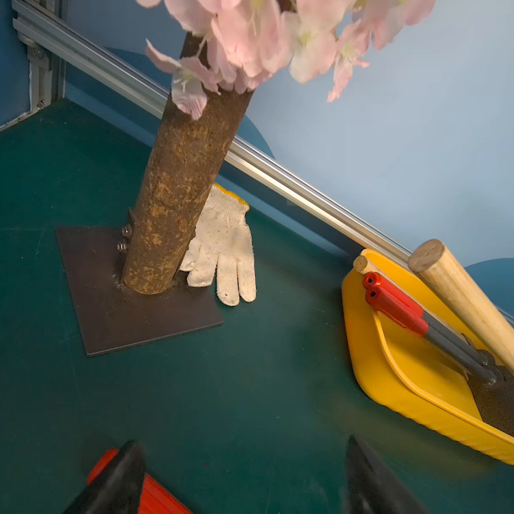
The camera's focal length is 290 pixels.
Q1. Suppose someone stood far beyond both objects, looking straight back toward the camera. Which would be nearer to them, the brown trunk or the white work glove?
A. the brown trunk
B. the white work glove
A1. B.

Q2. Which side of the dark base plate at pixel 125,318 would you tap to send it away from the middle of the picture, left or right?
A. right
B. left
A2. A.

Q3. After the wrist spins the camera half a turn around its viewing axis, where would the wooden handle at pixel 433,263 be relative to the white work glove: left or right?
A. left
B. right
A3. A.

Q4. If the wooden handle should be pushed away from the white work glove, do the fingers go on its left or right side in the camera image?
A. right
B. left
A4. B.

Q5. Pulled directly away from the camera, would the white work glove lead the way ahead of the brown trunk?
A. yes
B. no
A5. A.

